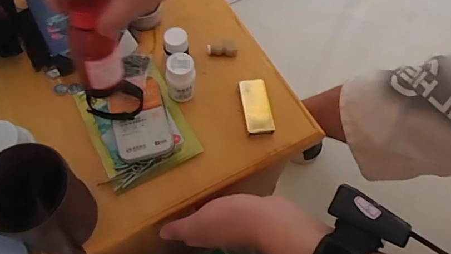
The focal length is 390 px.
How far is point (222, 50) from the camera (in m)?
0.526
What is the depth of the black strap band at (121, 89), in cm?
46.3
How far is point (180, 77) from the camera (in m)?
0.464
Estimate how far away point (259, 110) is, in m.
0.481
